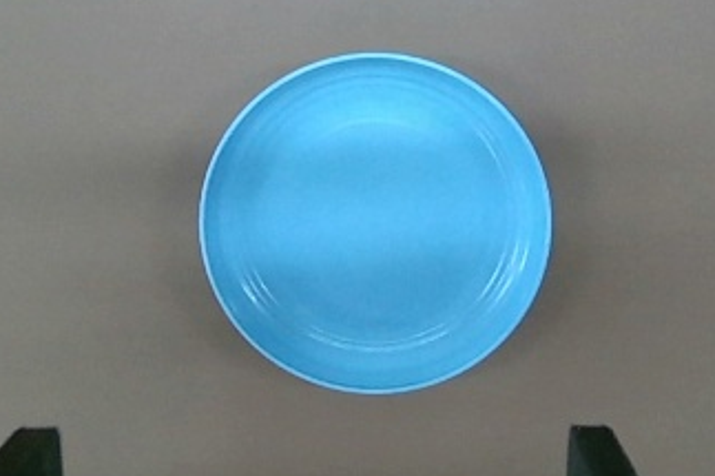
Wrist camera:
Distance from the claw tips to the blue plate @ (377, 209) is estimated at 339 millimeters.
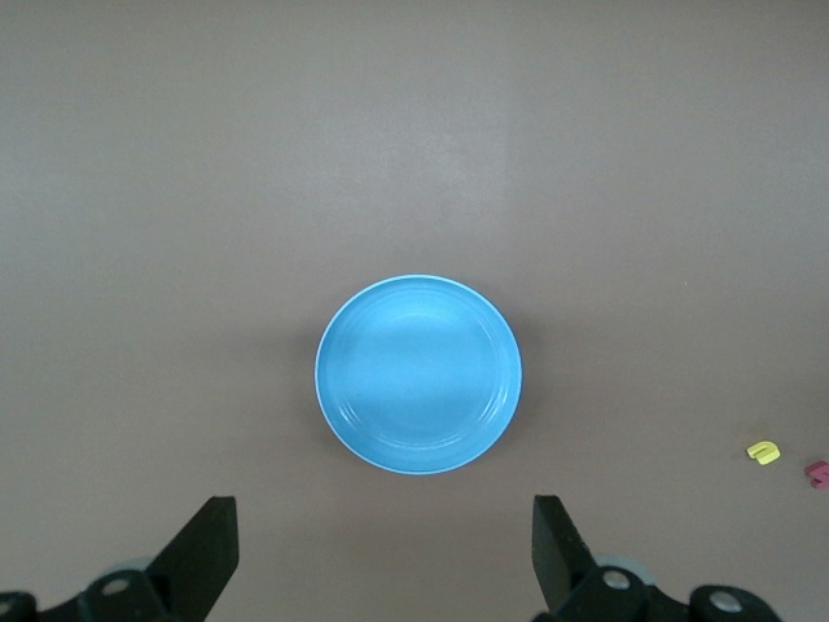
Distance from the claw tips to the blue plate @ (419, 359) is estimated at 337 millimeters.
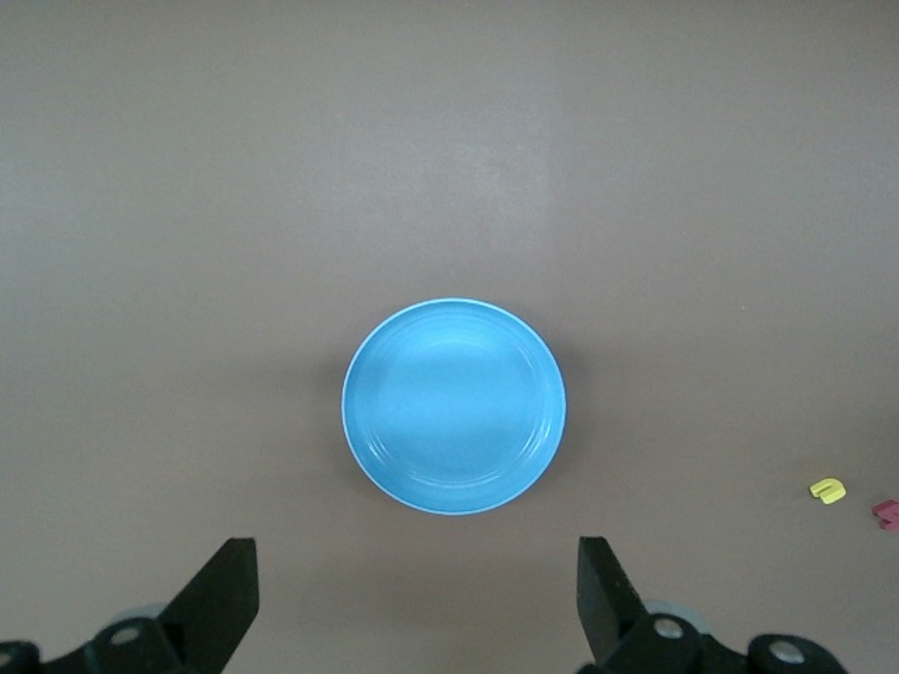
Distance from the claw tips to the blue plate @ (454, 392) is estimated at 338 millimeters.
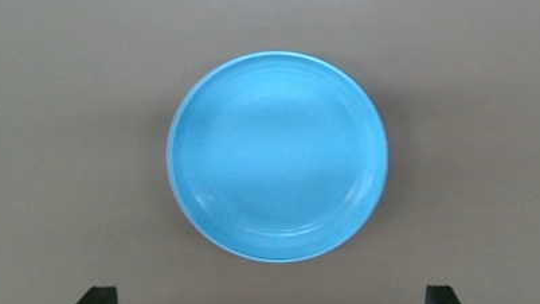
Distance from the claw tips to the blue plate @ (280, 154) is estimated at 329 millimeters.
